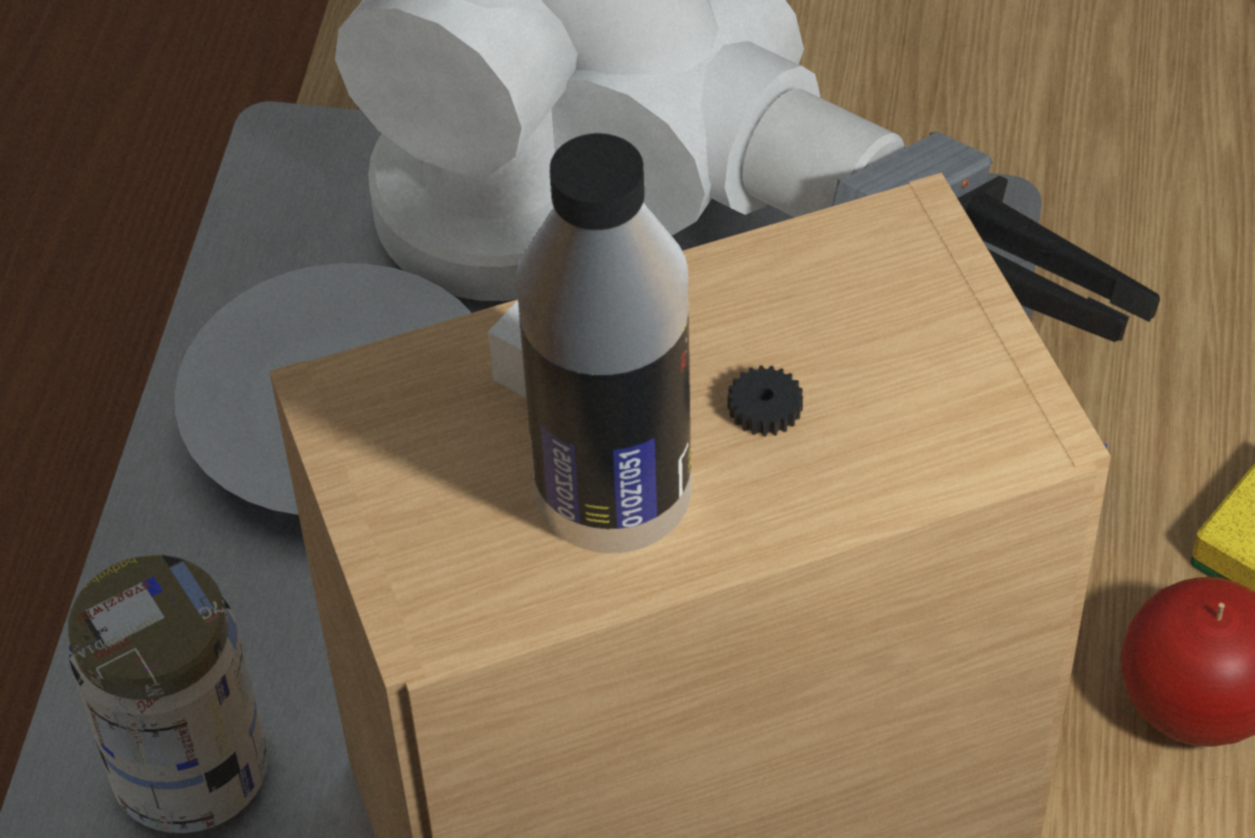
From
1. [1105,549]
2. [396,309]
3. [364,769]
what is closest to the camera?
[364,769]

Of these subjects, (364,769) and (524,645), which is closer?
(524,645)

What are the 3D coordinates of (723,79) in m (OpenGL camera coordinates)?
(0.047, 0.168, -1.380)

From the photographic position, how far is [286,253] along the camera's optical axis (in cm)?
147.7

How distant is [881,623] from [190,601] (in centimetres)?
31.6

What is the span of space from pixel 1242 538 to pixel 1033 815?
0.630 feet

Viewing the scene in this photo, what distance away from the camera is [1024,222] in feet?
4.446

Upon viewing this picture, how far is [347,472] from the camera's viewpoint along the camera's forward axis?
1.026m

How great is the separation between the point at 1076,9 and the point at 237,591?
1.935ft

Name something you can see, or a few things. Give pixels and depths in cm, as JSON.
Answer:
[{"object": "jar", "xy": [167, 693], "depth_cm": 117.4}]

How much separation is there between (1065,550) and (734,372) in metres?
0.142

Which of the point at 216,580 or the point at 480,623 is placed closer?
the point at 480,623

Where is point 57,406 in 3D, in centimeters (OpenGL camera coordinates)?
(-51.6, 1.1, -252.1)

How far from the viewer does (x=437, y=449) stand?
103.1cm

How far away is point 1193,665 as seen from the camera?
1.231m

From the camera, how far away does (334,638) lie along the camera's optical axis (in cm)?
113.8

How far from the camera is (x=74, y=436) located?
8.203 ft

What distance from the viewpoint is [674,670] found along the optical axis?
1019 mm
